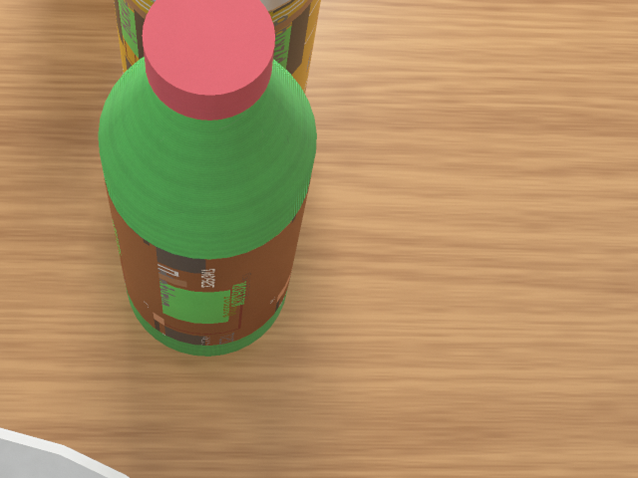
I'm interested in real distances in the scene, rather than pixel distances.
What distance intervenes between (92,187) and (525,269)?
0.16 m

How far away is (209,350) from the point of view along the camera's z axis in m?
0.43

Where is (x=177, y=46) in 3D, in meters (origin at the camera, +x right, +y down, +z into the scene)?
(-0.032, -0.043, 0.278)

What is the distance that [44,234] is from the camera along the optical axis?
17.51 inches

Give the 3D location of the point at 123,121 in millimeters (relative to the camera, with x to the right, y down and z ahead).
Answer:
(-49, -30, 311)

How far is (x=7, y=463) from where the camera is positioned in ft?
1.25

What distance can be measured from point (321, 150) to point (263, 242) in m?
0.13

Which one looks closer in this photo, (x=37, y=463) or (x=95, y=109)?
(x=37, y=463)

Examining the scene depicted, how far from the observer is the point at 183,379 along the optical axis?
0.43 meters

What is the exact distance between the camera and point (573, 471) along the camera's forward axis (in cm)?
43.2

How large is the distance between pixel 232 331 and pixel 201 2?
152 millimetres

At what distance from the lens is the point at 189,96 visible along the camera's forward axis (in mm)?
276

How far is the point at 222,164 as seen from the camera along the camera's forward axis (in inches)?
11.91

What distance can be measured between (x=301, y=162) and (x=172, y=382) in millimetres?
136

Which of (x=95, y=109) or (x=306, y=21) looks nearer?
(x=306, y=21)

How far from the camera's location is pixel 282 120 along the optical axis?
0.31 metres

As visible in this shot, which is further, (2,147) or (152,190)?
(2,147)

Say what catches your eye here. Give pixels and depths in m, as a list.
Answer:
- bottle (207, 174): 0.304 m
